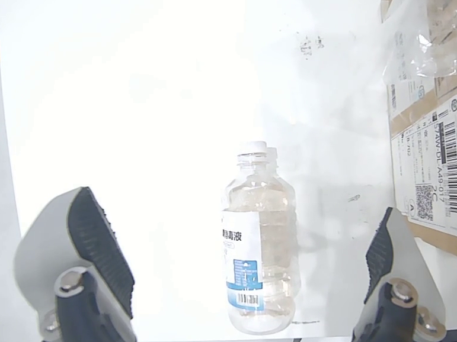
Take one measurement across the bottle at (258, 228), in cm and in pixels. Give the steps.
Real size ≈ 17.9 cm
Opposite edges: (253, 141), (265, 334)
Apparent size = √((265 - 253)² + (334 - 141)²) = 193 px
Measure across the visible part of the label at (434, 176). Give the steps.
Real size ≈ 8.2 cm
Opposite edges: (430, 112), (439, 230)
Apparent size = √((439 - 430)² + (230 - 112)²) = 118 px
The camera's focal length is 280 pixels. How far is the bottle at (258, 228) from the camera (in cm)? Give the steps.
Distance from the camera = focal length × real size / apparent size = 280 × 17.9 / 193 = 26.0 cm
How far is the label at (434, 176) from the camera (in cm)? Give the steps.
Distance from the camera = focal length × real size / apparent size = 280 × 8.2 / 118 = 19.5 cm
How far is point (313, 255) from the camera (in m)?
0.307
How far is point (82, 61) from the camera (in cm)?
34.4
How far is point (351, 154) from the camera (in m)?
0.294
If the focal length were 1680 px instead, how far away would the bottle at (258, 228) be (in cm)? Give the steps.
Distance from the camera = focal length × real size / apparent size = 1680 × 17.9 / 193 = 155.8 cm
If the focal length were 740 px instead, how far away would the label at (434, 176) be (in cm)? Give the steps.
Distance from the camera = focal length × real size / apparent size = 740 × 8.2 / 118 = 51.4 cm
